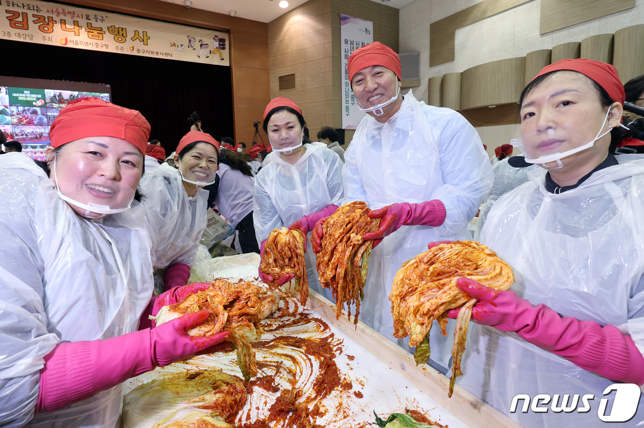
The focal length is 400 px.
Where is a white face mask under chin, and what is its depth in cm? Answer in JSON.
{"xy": [568, 153], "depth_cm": 78.1}
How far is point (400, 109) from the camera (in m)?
1.322
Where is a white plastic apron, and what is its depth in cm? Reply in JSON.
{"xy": [399, 182], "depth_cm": 129.4}
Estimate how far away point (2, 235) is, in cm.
70.8
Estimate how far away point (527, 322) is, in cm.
72.9
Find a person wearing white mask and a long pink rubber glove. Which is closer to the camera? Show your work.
Person wearing white mask: at (407, 178), depth ≈ 127.6 cm
Long pink rubber glove: at (117, 361), depth ≈ 73.4 cm
Depths: 73.4 < 127.6
Closer to the camera: long pink rubber glove
